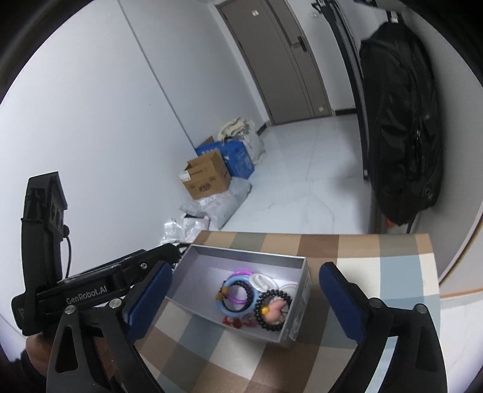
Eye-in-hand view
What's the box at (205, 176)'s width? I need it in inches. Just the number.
11.5

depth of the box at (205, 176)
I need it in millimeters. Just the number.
1101

